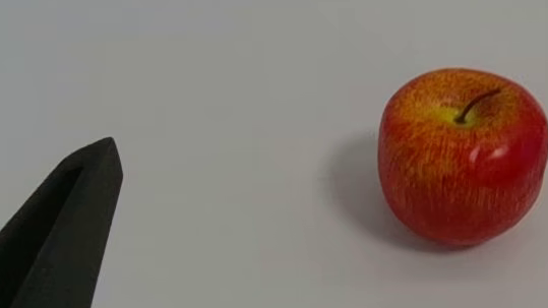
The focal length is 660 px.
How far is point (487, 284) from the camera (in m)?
0.307
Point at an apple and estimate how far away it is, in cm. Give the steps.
Pixel: (464, 141)
Edges: (447, 245), (476, 71)
Apparent size = sqrt((476 - 447)^2 + (245 - 71)^2) = 176 px
Actual size: about 8.1 cm
Depth = focal length * actual size / apparent size = 660 * 8.1 / 176 = 30.4 cm
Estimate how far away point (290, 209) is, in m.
0.340
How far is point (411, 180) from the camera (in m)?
0.286
